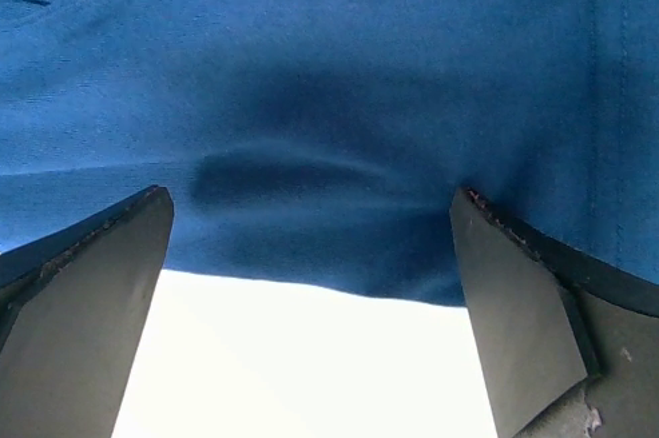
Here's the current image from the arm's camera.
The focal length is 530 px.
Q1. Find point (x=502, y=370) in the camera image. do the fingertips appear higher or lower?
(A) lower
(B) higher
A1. B

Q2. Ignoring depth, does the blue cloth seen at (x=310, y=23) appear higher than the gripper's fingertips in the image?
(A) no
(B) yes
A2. B

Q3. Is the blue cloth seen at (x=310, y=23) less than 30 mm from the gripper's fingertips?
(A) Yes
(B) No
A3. B

